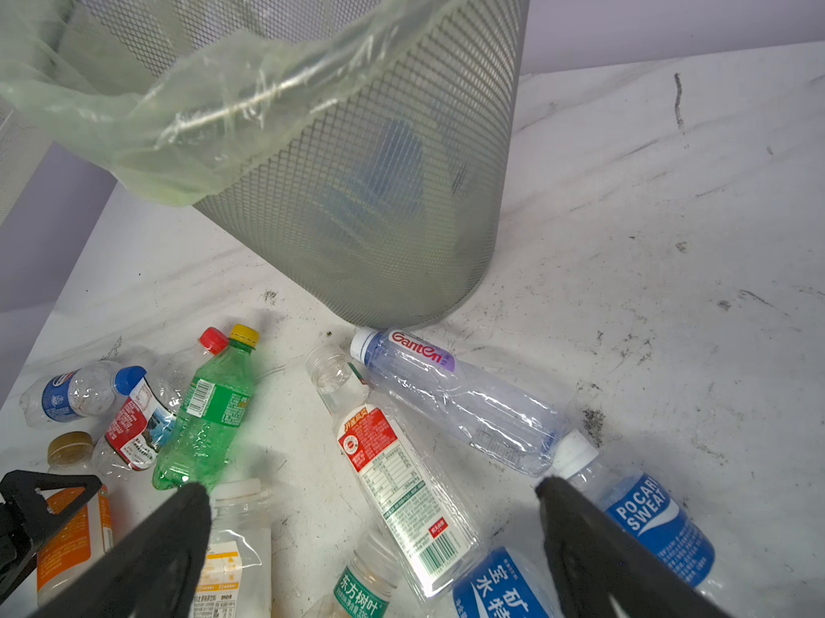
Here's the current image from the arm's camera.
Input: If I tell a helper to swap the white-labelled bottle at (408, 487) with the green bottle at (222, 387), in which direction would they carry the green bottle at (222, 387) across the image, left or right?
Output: right
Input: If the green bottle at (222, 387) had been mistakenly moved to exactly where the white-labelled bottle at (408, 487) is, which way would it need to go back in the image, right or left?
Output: left
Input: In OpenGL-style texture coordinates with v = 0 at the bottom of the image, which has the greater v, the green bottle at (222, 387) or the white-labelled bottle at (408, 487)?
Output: the green bottle
